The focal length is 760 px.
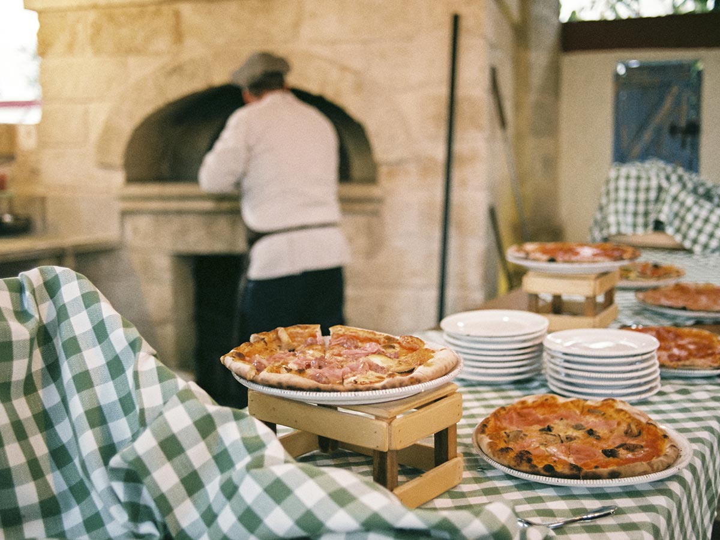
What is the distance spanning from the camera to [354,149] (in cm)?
442

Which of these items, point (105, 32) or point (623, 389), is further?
point (105, 32)

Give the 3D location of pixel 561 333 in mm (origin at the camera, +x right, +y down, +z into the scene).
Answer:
(449, 141, 1689)

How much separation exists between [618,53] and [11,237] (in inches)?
155

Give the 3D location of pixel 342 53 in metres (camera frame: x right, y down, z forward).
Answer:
(-0.09, -1.13, 3.94)

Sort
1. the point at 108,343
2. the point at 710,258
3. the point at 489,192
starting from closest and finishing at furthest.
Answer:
1. the point at 108,343
2. the point at 710,258
3. the point at 489,192

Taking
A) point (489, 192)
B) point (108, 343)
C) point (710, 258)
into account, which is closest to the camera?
point (108, 343)

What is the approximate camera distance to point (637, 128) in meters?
5.11

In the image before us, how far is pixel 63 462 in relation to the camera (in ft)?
3.17

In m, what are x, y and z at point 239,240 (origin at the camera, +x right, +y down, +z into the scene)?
(-0.68, -0.16, 4.21)

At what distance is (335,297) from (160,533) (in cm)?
263

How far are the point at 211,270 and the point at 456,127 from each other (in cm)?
176

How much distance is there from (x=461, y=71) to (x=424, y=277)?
3.49 feet

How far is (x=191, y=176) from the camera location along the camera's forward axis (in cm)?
472

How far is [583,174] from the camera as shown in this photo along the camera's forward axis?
5.24m

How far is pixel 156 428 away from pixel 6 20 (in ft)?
10.7

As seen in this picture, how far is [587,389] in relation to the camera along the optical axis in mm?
1486

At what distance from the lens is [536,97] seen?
5.00 meters

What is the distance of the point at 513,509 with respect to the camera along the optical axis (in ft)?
2.94

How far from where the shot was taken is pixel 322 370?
1041 mm

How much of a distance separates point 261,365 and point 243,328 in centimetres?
219

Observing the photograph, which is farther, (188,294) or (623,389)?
(188,294)

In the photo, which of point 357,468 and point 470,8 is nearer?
point 357,468
